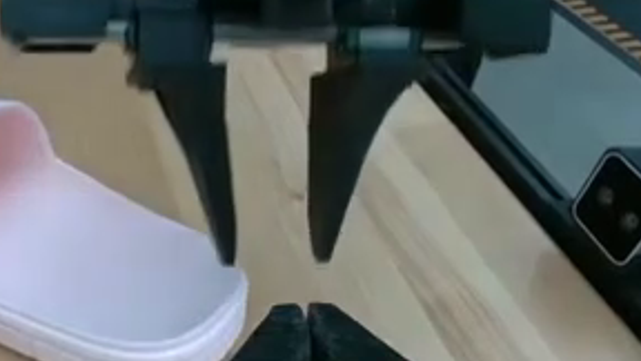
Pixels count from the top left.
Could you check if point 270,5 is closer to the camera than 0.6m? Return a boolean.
true
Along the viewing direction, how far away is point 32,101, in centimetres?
40.8cm
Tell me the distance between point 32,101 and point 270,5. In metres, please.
0.223m
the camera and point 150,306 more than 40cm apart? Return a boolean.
false
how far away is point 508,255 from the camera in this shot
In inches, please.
14.7in
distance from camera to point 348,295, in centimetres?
33.2cm
